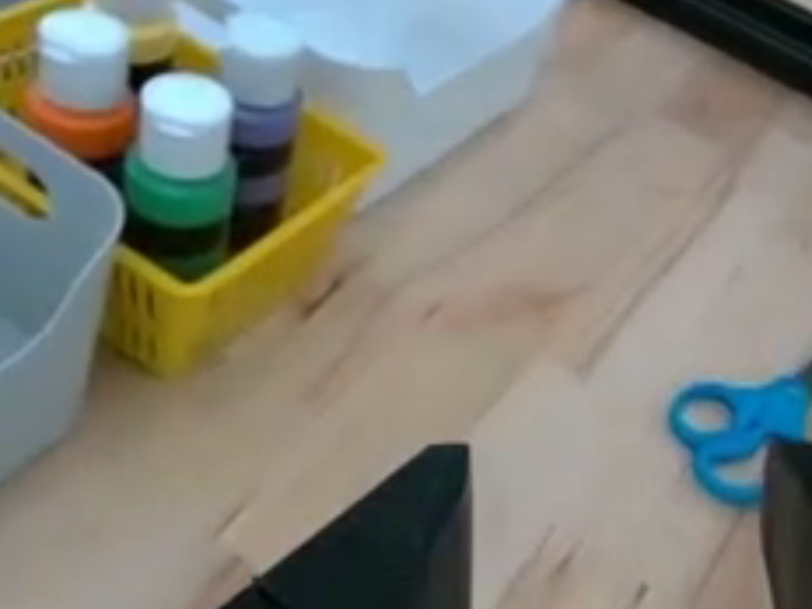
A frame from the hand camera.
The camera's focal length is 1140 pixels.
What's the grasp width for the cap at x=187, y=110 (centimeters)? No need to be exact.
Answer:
3
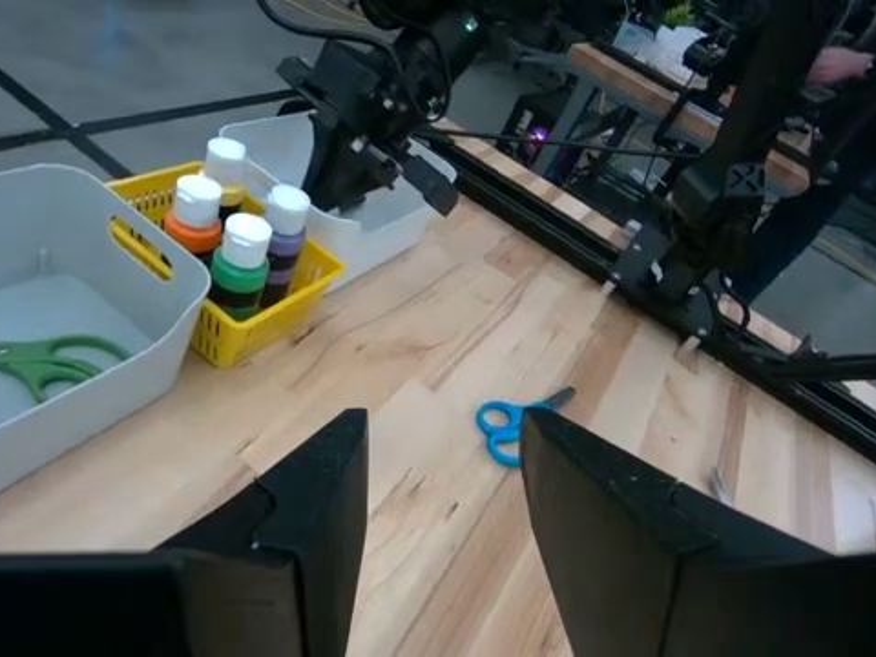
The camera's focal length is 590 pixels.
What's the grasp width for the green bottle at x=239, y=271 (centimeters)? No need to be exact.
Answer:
3
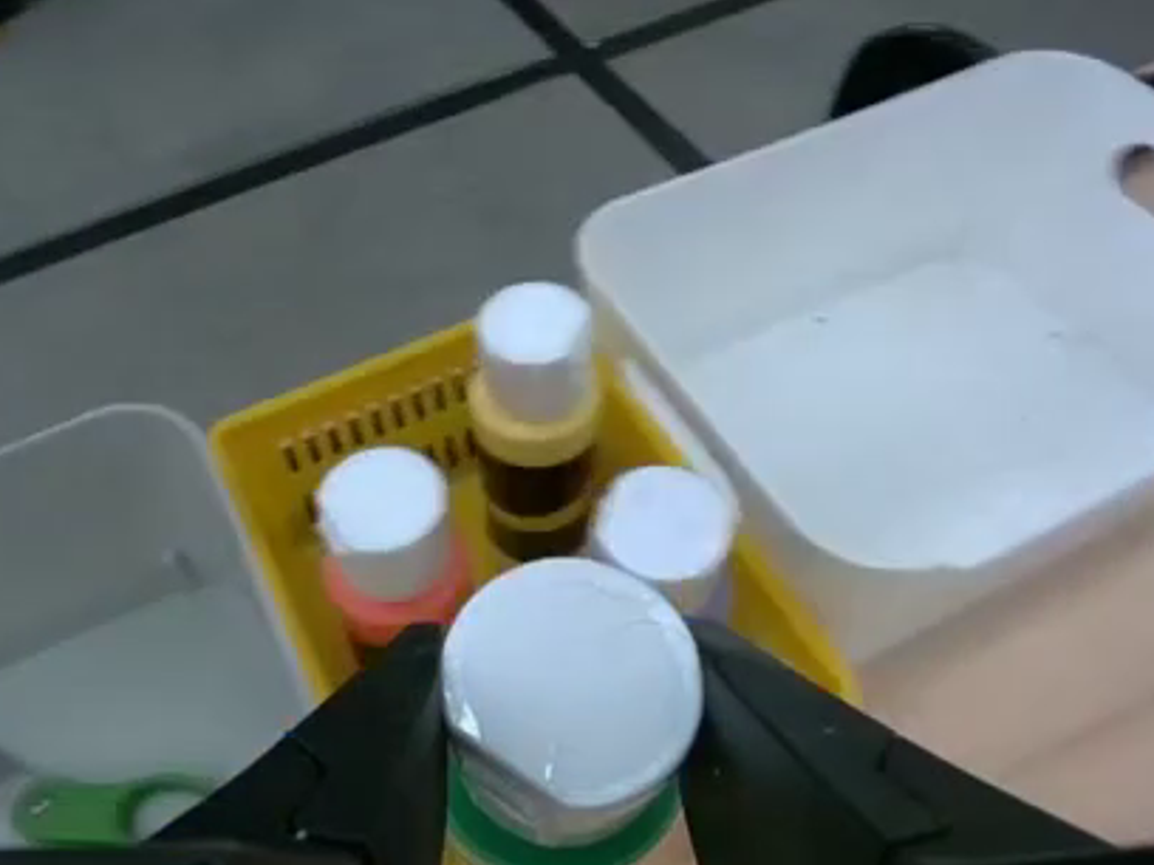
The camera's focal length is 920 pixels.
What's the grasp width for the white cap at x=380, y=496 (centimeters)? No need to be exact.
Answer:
3
